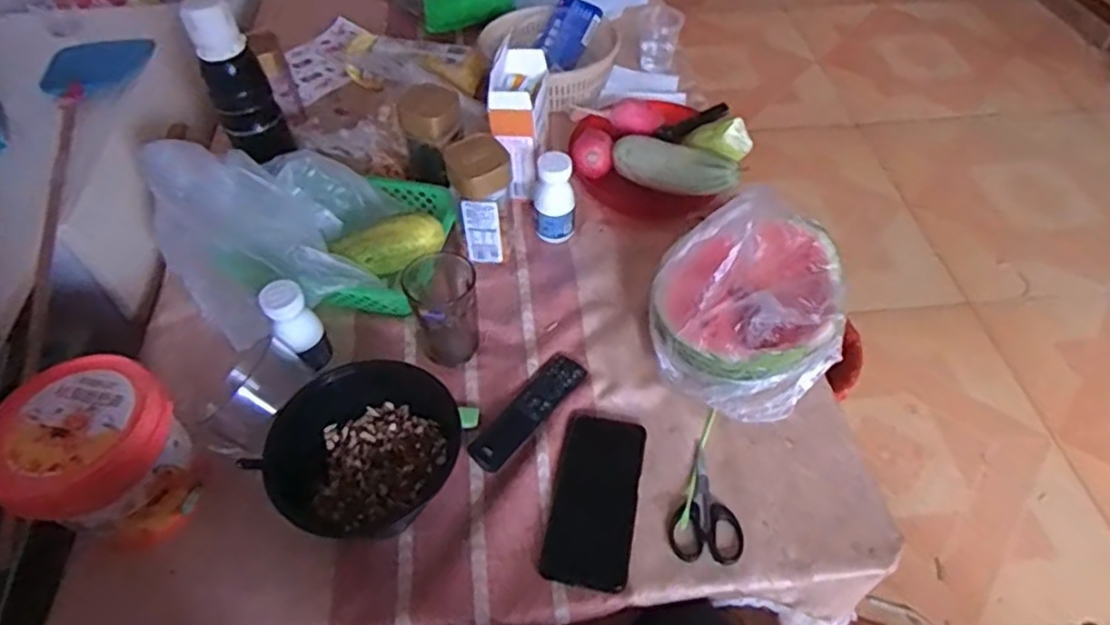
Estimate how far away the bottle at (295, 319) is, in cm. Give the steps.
Edge pixels: (268, 283), (322, 369)
Real span across the view ~ 10.4 cm
Apparent span = sqrt((322 - 268)**2 + (369 - 283)**2) = 102 px
Focal length ~ 670 px
Depth = focal length * real span / apparent span = 670 * 10.4 / 102 = 68.3 cm
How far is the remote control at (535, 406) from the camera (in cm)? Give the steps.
Edge pixels: (574, 360), (477, 464)
Real span across the view ~ 14.4 cm
Apparent span = sqrt((574 - 477)**2 + (464 - 360)**2) = 142 px
Depth = focal length * real span / apparent span = 670 * 14.4 / 142 = 67.9 cm
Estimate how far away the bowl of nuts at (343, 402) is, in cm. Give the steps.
Edge pixels: (263, 449), (460, 449)
Real span across the view ~ 18.2 cm
Apparent span = 460 - 263 = 197 px
Depth = focal length * real span / apparent span = 670 * 18.2 / 197 = 61.9 cm
